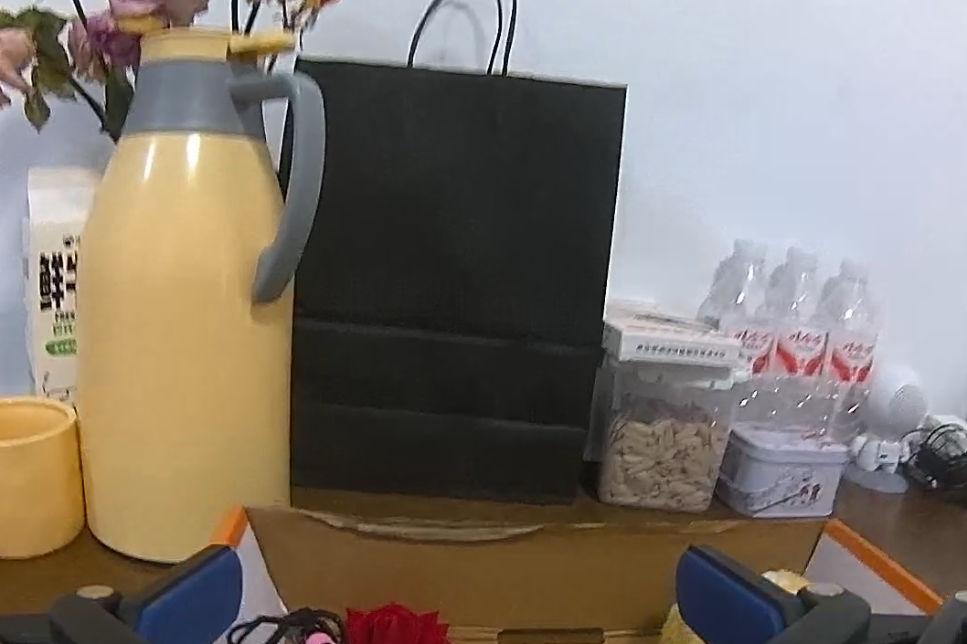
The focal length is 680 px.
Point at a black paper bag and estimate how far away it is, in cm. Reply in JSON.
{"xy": [456, 284], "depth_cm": 50.0}
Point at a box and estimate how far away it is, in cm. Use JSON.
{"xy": [557, 576], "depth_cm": 33.7}
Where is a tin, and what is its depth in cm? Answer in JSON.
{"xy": [785, 480], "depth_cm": 52.4}
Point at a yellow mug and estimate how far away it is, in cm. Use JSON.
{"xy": [8, 476], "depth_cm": 33.0}
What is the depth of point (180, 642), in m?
0.11
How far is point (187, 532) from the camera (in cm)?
37.0
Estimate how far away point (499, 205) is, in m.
0.49
